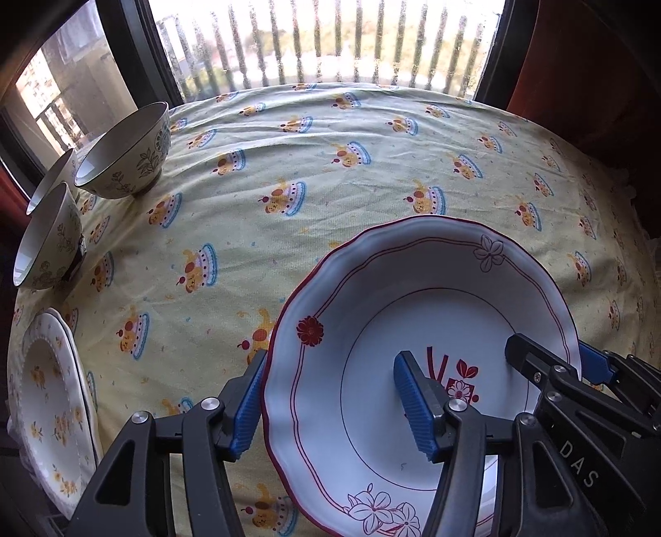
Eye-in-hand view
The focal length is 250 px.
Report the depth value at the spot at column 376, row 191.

190 mm

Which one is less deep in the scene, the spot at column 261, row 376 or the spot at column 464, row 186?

the spot at column 261, row 376

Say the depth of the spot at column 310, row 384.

104 mm

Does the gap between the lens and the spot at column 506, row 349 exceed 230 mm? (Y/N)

N

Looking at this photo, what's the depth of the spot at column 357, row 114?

236 mm

